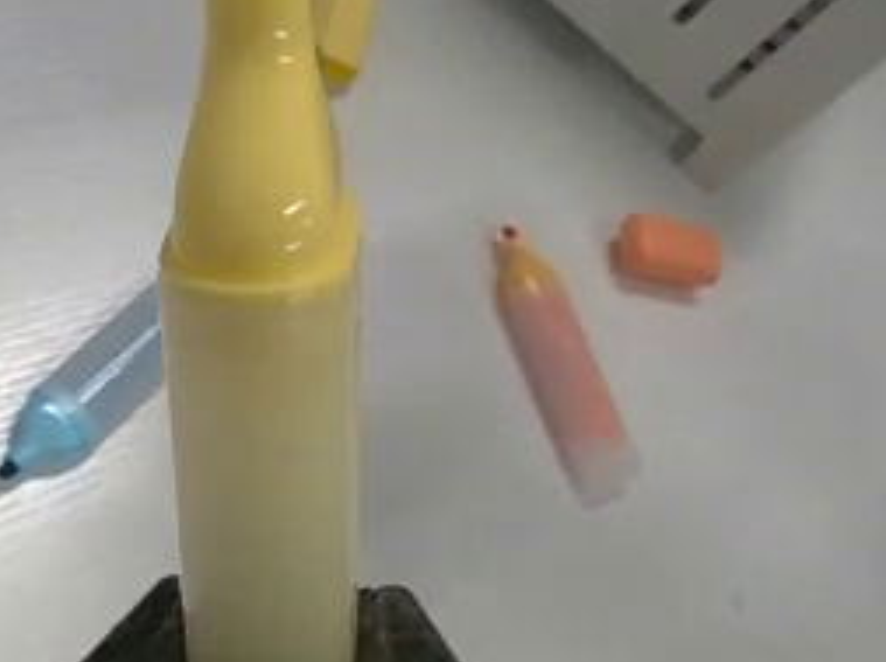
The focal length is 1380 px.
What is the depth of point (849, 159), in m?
0.622
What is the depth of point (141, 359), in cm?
41.4
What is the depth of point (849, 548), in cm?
53.2
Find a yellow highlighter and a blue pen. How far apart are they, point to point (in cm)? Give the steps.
Yellow highlighter: pixel (264, 246), depth ≈ 9.1 cm
Blue pen: pixel (113, 369), depth ≈ 40.7 cm
Difference across the image ≈ 6.3 cm
Depth difference = 40.7 − 9.1 = 31.6 cm
Straight-line distance = √(difference across the image² + depth difference²) = √(6.3² + 31.6²) = 32.2 cm
